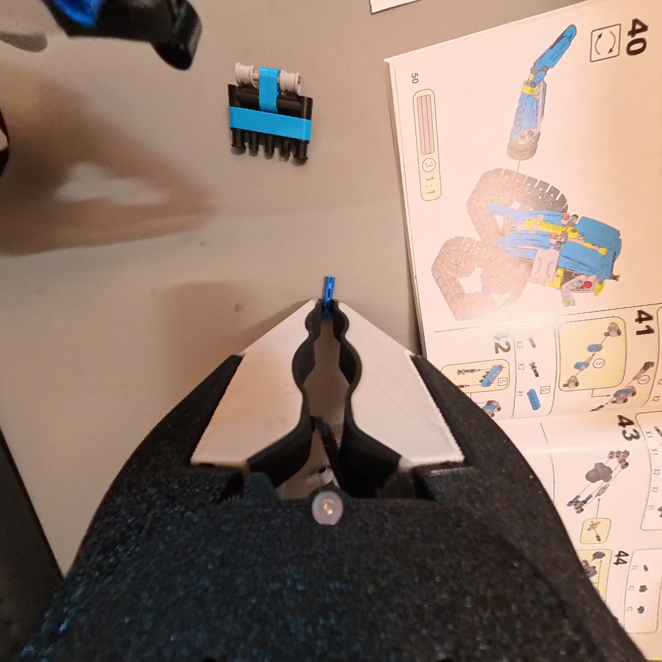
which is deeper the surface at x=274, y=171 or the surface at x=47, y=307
surface at x=47, y=307

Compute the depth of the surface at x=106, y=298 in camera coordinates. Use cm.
16.8

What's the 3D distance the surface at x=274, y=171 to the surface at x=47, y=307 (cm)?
16.5

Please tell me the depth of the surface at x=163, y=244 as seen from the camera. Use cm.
15.7

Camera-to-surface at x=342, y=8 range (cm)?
12.6

